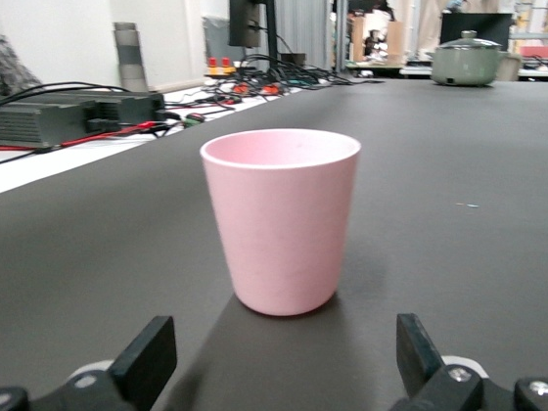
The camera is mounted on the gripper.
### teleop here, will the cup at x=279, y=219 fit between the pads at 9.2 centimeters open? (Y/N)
Y

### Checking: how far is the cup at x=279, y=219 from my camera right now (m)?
I'd say 0.162 meters.

